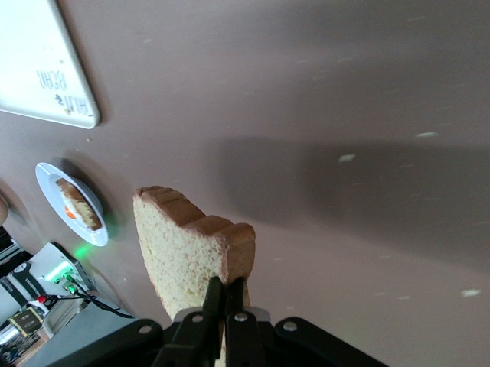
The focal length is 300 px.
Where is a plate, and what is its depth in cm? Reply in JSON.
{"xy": [48, 173], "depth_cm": 60.6}
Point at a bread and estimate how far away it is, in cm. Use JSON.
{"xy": [77, 204], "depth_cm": 54.9}
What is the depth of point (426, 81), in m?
0.206
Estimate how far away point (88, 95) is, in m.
0.416
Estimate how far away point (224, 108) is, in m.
0.312
